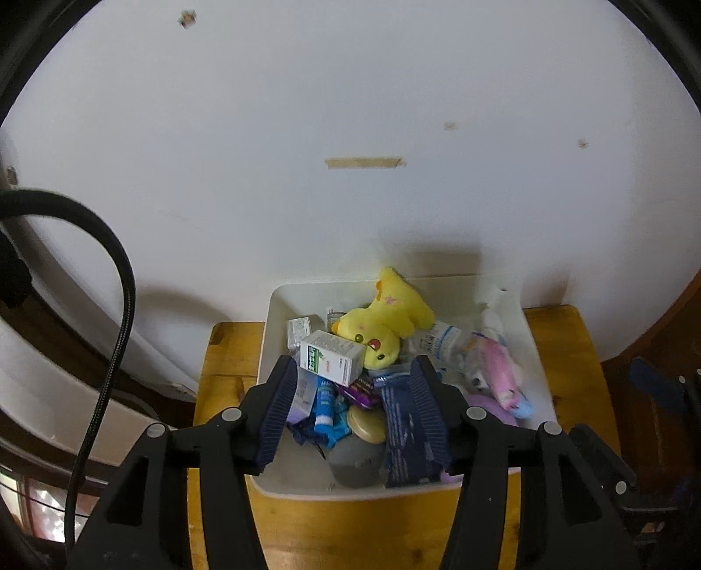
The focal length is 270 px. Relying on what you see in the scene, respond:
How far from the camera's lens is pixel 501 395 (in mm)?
215

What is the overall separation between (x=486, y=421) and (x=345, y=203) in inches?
8.47

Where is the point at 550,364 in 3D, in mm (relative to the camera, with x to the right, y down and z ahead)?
(295, 107, 311)

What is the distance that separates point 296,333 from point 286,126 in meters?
0.228

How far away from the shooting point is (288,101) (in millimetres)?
161

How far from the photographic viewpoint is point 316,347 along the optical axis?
25.6cm

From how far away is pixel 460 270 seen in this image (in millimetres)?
319

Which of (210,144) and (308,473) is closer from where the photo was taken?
(210,144)

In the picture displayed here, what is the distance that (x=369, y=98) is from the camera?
164 mm

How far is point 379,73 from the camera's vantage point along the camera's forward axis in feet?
0.487

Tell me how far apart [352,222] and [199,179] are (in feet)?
0.508

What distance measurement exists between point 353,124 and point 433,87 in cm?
7.1

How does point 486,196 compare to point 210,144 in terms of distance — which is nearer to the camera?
point 210,144

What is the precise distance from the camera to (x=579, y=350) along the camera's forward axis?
1.041 feet

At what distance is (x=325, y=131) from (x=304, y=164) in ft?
0.113

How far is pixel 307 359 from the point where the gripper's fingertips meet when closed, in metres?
0.145

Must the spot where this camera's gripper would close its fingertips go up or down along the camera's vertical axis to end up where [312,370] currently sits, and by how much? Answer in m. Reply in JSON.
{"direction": "down", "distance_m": 0.044}

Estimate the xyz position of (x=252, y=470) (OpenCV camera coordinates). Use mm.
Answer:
(-30, 53, 64)

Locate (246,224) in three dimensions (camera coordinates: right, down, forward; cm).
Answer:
(-10.6, -6.8, 24.8)

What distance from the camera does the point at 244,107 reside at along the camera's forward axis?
0.159 meters

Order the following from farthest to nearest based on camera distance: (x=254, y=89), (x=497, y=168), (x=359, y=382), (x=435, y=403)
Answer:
(x=359, y=382), (x=497, y=168), (x=254, y=89), (x=435, y=403)

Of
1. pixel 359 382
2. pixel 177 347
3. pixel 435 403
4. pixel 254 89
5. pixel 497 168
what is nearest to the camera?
pixel 435 403

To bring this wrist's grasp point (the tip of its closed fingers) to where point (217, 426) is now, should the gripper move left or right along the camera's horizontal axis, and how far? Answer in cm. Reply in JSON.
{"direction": "left", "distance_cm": 4.2}

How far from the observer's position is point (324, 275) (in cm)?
31.1

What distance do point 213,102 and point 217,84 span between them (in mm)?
16

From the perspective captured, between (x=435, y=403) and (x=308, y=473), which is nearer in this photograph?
(x=435, y=403)

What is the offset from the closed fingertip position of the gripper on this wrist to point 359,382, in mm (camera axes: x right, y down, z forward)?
(7, 56, 134)
